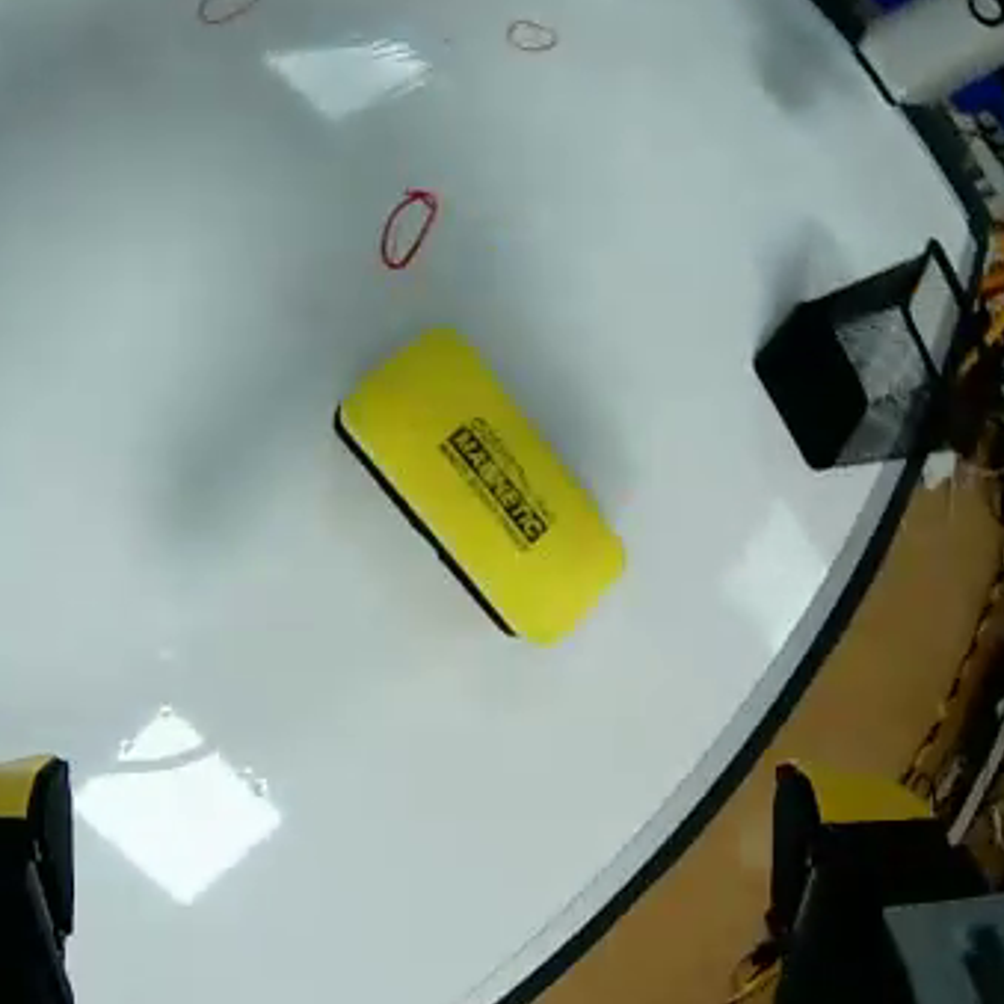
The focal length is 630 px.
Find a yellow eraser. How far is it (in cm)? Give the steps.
Pixel: (430, 422)
Endpoints: (383, 361), (585, 613)
Span in the image = sqrt((585 - 383)^2 + (613 - 361)^2) = 323 px
True span: about 11.0 cm
Distance = focal length * true span / span in the image = 630 * 11.0 / 323 = 21.5 cm
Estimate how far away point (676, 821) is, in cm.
24.7
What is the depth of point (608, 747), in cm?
24.0
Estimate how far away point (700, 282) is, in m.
0.270
